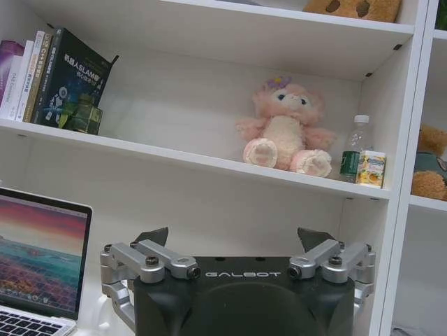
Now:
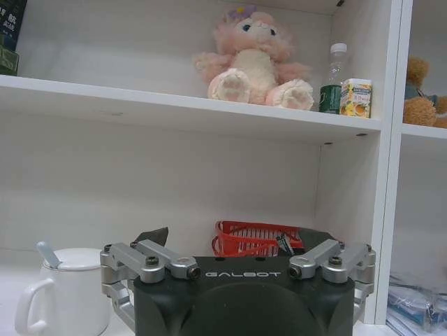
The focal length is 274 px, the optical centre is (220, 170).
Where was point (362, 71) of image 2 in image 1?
[381, 140]
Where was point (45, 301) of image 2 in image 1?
[110, 308]
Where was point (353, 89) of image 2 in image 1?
[368, 160]
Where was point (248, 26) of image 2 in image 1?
[283, 96]
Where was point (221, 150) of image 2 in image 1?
[253, 195]
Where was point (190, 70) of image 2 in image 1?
[232, 124]
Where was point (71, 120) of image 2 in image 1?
[133, 160]
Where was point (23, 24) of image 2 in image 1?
[107, 83]
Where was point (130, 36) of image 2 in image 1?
[185, 95]
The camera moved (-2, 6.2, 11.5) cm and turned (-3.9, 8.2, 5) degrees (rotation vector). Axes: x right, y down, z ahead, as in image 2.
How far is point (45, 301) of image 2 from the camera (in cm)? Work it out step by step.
Match in image 1: (110, 308)
Lens distortion: small
With the camera's turn undone = (110, 308) rotated by (3.9, -8.2, -5) degrees = (79, 305)
Shift in x = 79 - 45 = 34 px
Pixels from centre = 79 - 220 = -141 px
Depth = (focal length * move right - pixels from centre * move ahead) / shift = (274 * (-2) - (-141) * 11.5) / 34 = (-548 - (-1621.5)) / 34 = 1073.5 / 34 = 31.6 cm
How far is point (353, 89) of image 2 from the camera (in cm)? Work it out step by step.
Match in image 1: (368, 160)
Lens distortion: small
With the camera's turn undone = (368, 160) rotated by (3.9, -8.2, -5) degrees = (319, 132)
Shift in y = 132 - 89 = 43 px
Pixels from centre = 132 - 170 = -38 px
Depth = (focal length * move down - pixels from centre * move ahead) / shift = (274 * 6.2 - (-38) * 11.5) / 43 = (1698.8 - (-437)) / 43 = 2135.8 / 43 = 49.7 cm
